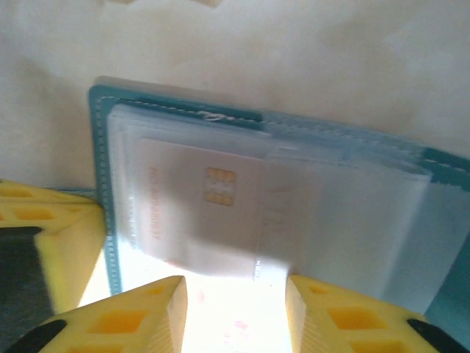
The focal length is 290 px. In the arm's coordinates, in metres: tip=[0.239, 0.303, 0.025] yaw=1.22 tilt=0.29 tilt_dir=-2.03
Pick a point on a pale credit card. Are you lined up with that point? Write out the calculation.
Pale credit card: at (213, 213)
Spot straight below the gripper: (240, 279)
Error right in the image ≈ -0.009 m
Error up in the image ≈ 0.024 m
Image right, in the arm's axes = (cos(yaw), sin(yaw)) = (cos(1.22), sin(1.22)) = (0.344, 0.939)
Image up, in the arm's axes = (-sin(yaw), cos(yaw)) = (-0.939, 0.344)
Move = error right * image right + error up * image up = -0.009 * (0.344, 0.939) + 0.024 * (-0.939, 0.344) = (-0.026, 0.000) m
Target = tip + move = (0.239, 0.303) + (-0.026, 0.000) = (0.213, 0.303) m
Distance to move = sqrt((-0.026)^2 + 0.000^2) = 0.026 m
Lined up (within 0.02 m)? 0.026 >= 0.02, so no
